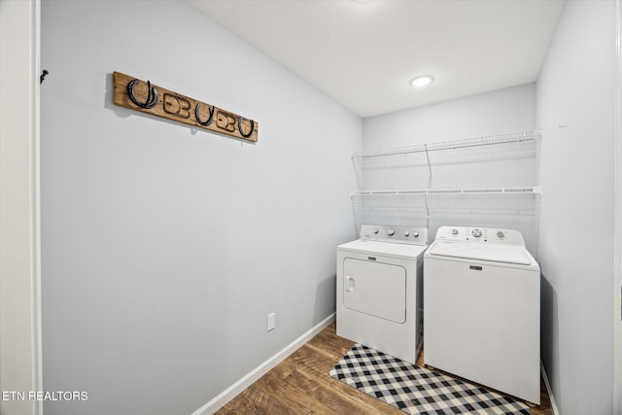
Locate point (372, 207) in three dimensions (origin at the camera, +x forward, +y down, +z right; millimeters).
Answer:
(3109, 0, 754)

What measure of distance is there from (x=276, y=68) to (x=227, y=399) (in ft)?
7.56

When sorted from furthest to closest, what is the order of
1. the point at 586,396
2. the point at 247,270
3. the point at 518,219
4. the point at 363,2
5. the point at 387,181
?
the point at 387,181 → the point at 518,219 → the point at 247,270 → the point at 363,2 → the point at 586,396

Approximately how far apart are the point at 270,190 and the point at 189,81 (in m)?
0.85

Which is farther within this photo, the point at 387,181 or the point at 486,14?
the point at 387,181

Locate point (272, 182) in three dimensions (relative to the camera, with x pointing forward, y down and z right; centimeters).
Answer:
(192, -19, -29)

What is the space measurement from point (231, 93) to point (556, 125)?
2.00 m

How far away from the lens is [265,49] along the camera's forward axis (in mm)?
1786

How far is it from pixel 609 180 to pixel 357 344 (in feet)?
6.58

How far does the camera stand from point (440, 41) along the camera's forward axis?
169 cm

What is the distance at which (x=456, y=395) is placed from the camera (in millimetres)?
1661

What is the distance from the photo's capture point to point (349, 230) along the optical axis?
2.96 metres

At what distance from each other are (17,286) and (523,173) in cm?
317

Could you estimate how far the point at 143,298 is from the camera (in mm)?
1216

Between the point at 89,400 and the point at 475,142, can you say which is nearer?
the point at 89,400

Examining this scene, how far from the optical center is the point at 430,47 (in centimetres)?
175

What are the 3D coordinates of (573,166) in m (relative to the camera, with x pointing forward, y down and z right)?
(1.22, -0.20, 1.26)

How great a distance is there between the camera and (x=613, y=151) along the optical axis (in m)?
0.84

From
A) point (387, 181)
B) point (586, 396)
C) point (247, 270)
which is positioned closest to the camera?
point (586, 396)

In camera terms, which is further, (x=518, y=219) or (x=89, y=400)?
(x=518, y=219)

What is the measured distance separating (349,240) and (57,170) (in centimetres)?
250

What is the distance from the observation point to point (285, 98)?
79.8 inches

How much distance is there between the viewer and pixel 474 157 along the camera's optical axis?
253 cm
